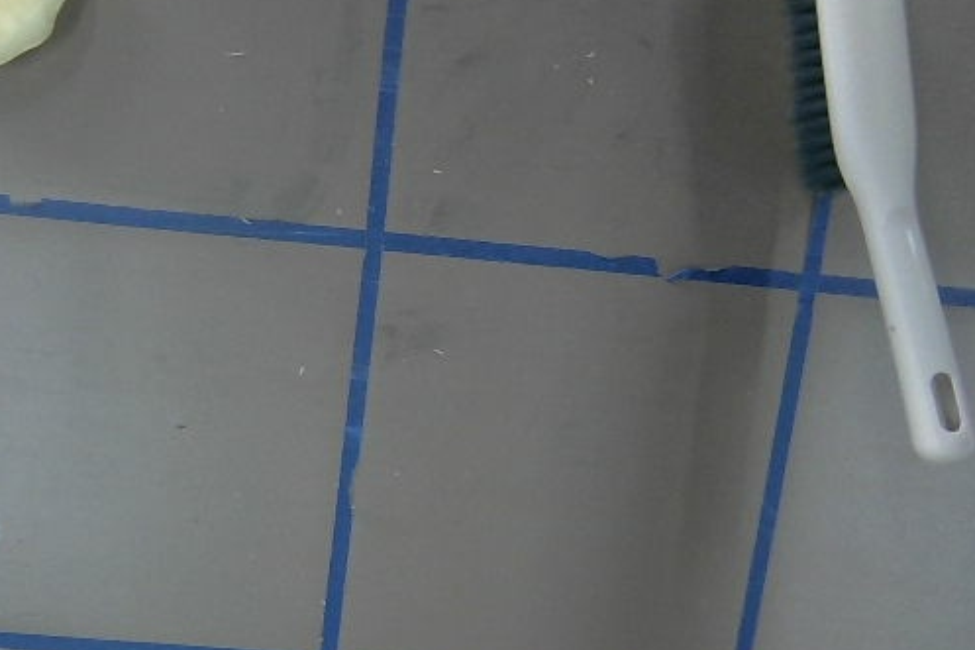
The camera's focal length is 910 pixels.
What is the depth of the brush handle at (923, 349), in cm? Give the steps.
True span ≈ 12.2 cm
Edges: (890, 203), (949, 460)
Span in the image = sqrt((949 - 890)^2 + (460 - 203)^2) = 264 px
Depth = focal length * true span / span in the image = 910 * 12.2 / 264 = 42.1 cm
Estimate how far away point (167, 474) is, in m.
0.495
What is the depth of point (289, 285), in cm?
48.2
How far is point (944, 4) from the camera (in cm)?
47.3
